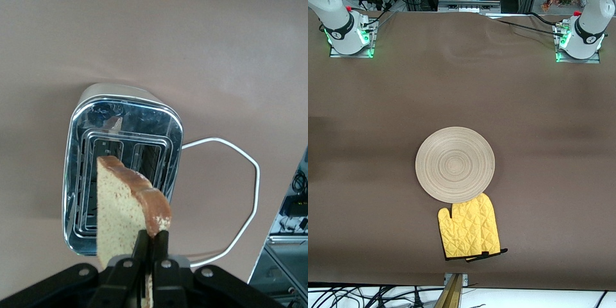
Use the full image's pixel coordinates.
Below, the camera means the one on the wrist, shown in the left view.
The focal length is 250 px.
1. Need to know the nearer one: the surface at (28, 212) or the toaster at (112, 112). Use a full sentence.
The nearer to the camera, of the surface at (28, 212) and the toaster at (112, 112), is the toaster at (112, 112).
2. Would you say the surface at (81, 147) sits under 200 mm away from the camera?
No
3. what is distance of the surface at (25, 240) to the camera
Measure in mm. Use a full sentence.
The distance from the camera to the surface at (25, 240) is 553 mm.
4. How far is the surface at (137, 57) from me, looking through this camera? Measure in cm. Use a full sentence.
The camera is separated from the surface at (137, 57) by 46.8 cm.
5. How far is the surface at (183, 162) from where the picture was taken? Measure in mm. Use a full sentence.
The surface at (183, 162) is at a depth of 564 mm.
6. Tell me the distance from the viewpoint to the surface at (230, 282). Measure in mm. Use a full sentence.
The surface at (230, 282) is at a depth of 101 mm.
